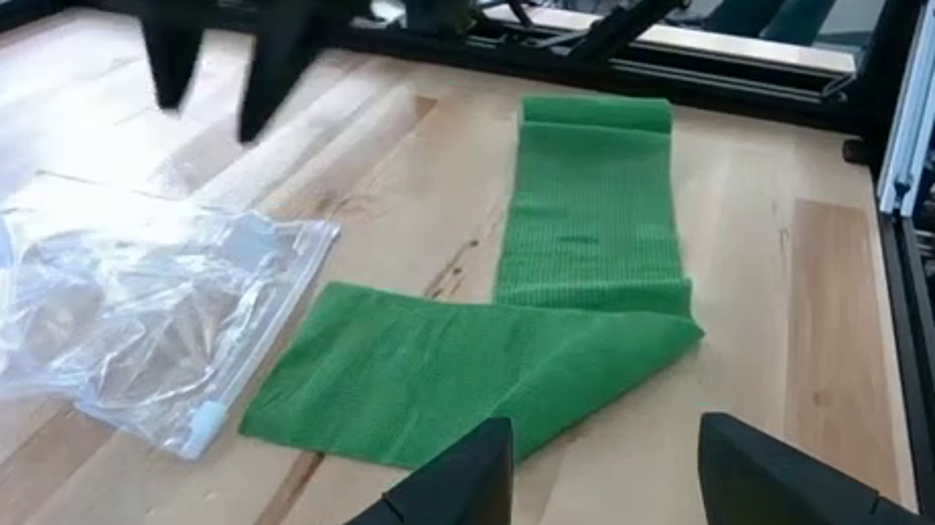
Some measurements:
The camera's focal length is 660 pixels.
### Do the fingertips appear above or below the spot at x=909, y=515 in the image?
above

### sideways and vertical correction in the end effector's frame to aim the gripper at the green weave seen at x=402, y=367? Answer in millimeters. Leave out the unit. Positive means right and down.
[-74, 63]

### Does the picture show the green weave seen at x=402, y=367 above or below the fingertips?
above

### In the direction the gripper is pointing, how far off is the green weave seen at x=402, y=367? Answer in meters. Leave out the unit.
0.182

